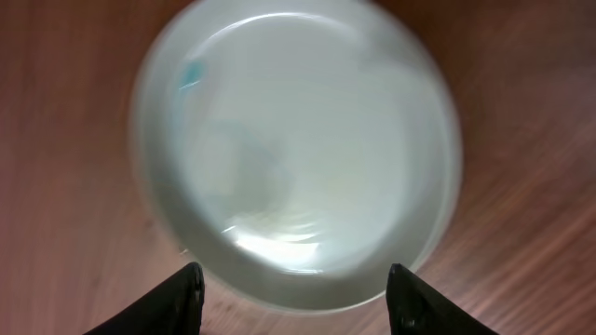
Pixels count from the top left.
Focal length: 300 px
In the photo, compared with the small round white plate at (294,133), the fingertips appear lower.
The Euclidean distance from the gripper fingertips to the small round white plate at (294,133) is 10.3cm.
